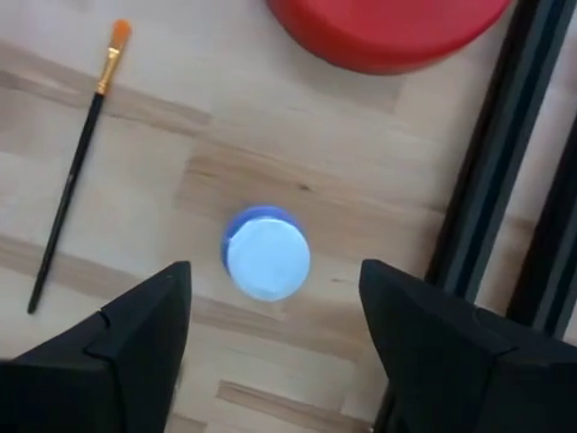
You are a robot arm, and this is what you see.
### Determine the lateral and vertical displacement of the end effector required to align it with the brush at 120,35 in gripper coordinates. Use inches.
left: 3.2 in, up: 2.8 in

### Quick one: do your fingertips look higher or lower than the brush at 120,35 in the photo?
lower

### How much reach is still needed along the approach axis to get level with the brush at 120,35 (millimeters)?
140 mm

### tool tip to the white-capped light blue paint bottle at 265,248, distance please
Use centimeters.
1.8 cm

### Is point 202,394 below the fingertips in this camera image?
yes

